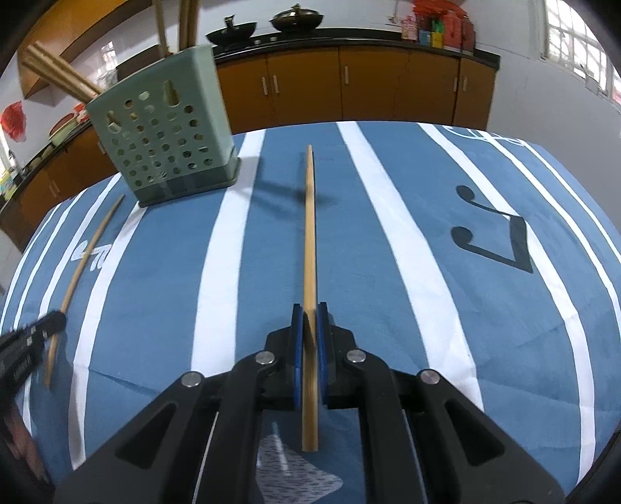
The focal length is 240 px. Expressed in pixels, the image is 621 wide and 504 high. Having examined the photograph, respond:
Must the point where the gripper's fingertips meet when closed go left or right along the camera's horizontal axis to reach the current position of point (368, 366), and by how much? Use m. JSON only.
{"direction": "right", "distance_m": 0.017}

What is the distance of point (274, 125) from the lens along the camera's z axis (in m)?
1.202

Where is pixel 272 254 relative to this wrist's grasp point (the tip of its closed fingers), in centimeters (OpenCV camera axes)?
(-2.6, -3.5, 3.4)

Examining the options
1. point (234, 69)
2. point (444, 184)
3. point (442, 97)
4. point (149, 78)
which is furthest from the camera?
point (442, 97)

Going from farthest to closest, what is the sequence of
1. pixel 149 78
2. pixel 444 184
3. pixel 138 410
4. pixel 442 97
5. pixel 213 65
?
pixel 442 97
pixel 444 184
pixel 213 65
pixel 149 78
pixel 138 410

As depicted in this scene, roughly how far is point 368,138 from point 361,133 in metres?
0.018

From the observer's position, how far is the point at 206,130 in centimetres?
17.5

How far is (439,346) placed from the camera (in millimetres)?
110

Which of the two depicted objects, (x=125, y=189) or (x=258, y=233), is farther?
(x=125, y=189)

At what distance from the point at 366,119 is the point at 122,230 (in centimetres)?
140.2

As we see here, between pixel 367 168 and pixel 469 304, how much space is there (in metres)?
0.161

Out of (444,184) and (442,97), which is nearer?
(444,184)

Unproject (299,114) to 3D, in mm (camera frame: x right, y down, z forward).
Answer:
(-57, -773, 1174)

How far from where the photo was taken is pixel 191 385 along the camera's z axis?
5.5 centimetres

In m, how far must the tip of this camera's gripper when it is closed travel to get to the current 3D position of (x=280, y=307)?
0.020

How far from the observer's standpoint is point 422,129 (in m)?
0.294

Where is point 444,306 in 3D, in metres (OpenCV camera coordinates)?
(0.082, 0.033, 0.125)

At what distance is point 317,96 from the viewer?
3.615ft

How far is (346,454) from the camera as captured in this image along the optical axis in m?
0.081

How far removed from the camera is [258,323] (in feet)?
0.430

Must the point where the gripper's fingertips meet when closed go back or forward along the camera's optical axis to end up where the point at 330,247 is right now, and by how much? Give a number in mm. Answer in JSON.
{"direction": "forward", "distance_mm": 33}

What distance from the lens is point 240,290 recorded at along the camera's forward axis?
0.146m

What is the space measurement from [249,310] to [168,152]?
0.169m

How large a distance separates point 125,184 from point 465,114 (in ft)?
6.075

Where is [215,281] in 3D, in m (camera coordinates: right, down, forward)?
(-0.064, 0.019, 0.152)

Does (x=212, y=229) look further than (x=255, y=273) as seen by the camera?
Yes

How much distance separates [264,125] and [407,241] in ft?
4.250
